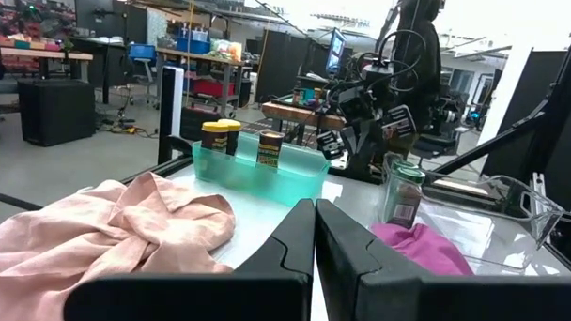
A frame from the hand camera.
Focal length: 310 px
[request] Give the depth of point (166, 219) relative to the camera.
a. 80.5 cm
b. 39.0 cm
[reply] b.
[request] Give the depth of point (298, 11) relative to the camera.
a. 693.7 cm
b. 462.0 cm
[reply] b.
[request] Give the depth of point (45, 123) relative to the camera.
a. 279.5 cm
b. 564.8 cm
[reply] a.
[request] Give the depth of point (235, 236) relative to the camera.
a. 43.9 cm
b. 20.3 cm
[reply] a.
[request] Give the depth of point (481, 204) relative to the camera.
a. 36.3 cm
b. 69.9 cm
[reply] b.
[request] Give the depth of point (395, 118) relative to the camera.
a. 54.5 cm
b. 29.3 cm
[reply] a.
